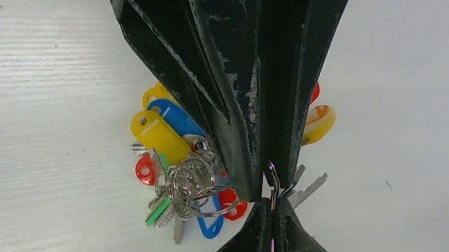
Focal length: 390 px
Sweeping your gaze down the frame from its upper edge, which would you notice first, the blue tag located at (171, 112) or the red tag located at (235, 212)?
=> the blue tag
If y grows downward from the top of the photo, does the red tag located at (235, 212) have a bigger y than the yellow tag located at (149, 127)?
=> yes
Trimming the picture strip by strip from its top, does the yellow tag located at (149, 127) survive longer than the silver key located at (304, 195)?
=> no
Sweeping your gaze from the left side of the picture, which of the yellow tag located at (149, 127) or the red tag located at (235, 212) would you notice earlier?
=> the yellow tag
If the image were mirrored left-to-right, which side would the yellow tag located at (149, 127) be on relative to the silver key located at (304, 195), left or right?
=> right
